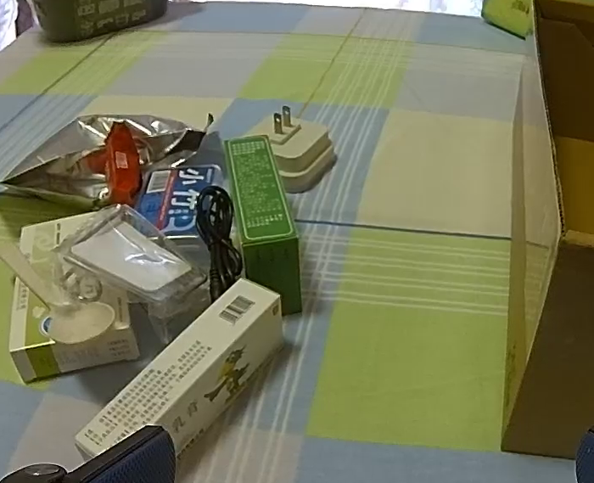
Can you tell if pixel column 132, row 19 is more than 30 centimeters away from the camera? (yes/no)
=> yes
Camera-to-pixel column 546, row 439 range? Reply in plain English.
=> 27.2 centimeters.
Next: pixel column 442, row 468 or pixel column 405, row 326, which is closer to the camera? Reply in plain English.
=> That would be pixel column 442, row 468.
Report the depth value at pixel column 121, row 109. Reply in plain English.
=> Close to 57.4 centimeters.
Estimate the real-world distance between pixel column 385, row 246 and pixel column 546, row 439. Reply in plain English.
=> It comes to 17.5 centimeters.
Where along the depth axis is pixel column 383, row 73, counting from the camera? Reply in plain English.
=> It's roughly 61.9 centimeters from the lens.
